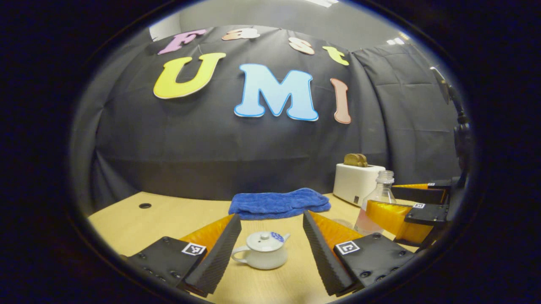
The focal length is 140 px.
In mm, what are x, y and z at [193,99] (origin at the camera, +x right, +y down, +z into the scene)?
(-330, -275, 463)

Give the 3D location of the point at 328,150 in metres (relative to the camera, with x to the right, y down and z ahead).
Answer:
(0.289, -0.031, 0.627)

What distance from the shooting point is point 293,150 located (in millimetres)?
581

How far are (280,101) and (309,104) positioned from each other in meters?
0.145

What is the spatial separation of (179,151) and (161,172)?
148 millimetres

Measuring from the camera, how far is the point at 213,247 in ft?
0.227

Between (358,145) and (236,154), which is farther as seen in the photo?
(358,145)

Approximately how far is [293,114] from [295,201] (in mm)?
415

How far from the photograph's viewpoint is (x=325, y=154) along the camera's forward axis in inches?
24.57

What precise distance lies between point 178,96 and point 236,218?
0.591 meters

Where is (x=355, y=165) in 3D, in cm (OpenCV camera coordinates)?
(34.6, 4.5, 47.2)

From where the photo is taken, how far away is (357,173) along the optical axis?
43.2 cm

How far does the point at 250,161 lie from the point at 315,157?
0.305 m

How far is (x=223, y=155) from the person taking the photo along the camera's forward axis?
51.0 cm

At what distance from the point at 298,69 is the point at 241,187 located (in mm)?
732

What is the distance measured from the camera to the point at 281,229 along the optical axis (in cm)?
32.1

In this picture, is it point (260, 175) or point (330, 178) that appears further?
point (330, 178)

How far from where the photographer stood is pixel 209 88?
1.573 feet

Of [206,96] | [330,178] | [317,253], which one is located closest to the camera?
[317,253]

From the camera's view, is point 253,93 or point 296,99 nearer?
point 253,93

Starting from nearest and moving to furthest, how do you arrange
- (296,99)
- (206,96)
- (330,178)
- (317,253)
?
(317,253) < (206,96) < (296,99) < (330,178)

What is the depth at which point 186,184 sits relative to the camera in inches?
18.94

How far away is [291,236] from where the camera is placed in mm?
285
